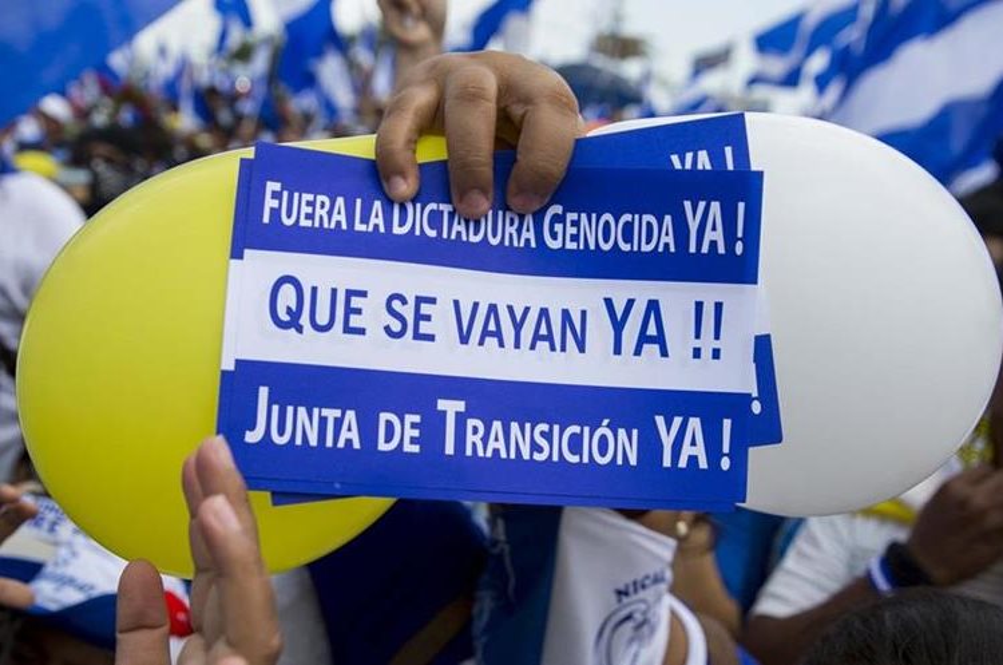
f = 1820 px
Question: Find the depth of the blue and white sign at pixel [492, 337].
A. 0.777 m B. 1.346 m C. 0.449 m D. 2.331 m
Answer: A. 0.777 m

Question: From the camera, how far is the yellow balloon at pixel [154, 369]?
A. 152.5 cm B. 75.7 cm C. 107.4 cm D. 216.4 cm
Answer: B. 75.7 cm

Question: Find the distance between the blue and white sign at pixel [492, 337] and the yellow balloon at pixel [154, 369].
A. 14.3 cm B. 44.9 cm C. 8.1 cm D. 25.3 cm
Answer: A. 14.3 cm

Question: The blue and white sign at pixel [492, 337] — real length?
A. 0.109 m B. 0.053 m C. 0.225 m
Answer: C. 0.225 m

